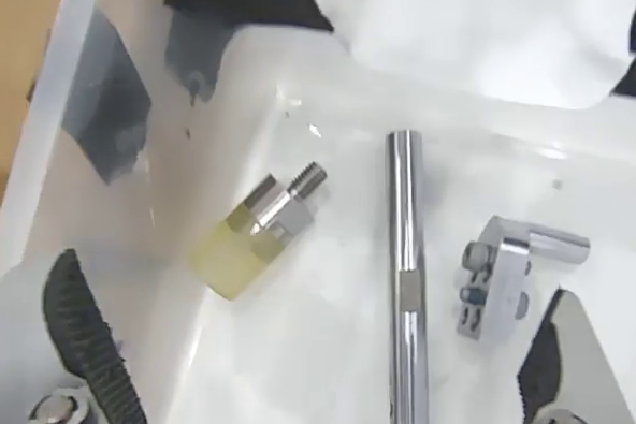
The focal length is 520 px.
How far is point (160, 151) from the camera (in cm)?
16.8
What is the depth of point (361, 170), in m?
0.200
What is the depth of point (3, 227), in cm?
12.7
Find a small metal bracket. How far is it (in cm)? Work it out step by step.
Location: (495, 296)
Endpoints: (460, 315), (549, 227)
Size in pixels = √((549 - 460)² + (315 - 227)²) = 125 px
Actual size ≈ 4.2 cm
Distance = focal length · actual size / size in pixels = 520 · 4.2 / 125 = 17.5 cm
